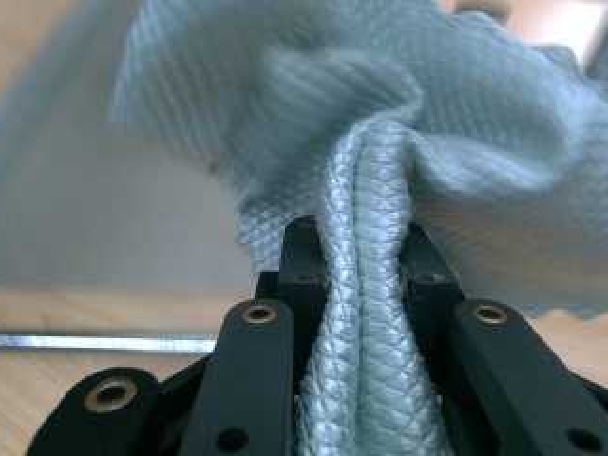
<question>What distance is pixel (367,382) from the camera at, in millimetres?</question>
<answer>72 millimetres.</answer>
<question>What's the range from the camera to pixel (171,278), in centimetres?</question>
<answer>19.9 centimetres.</answer>
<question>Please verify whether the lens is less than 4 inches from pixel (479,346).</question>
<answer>Yep.</answer>
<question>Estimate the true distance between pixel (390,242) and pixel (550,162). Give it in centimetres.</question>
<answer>4.2 centimetres.</answer>
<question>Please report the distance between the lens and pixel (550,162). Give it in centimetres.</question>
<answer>9.2 centimetres.</answer>
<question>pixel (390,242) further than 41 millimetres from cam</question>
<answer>Yep.</answer>
